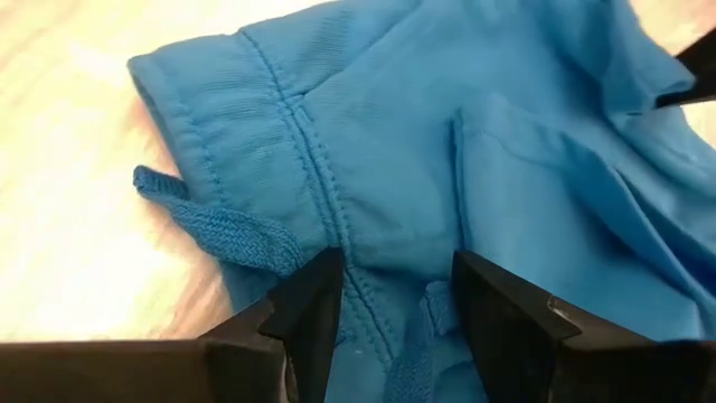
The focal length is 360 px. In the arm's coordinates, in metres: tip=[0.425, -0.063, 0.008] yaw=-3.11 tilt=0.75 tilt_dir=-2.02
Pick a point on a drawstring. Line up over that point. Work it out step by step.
Drawstring: at (218, 228)
Going straight down, the gripper lands at: (387, 270)
Offset right in the image ≈ -0.051 m
Offset up in the image ≈ 0.009 m
Image right, in the arm's axes = (cos(yaw), sin(yaw)) = (cos(-3.11), sin(-3.11)) = (-1.000, -0.032)
Image up, in the arm's axes = (-sin(yaw), cos(yaw)) = (0.032, -1.000)
Move = offset right × image right + offset up × image up = -0.051 × (-1.000, -0.032) + 0.009 × (0.032, -1.000) = (0.051, -0.007) m
Target = tip + move = (0.425, -0.063) + (0.051, -0.007) = (0.476, -0.070) m
Distance to move = √(0.051² + (-0.007)²) = 0.051 m
Already lined up (within 0.02 m)? 0.051 ≥ 0.02, so no
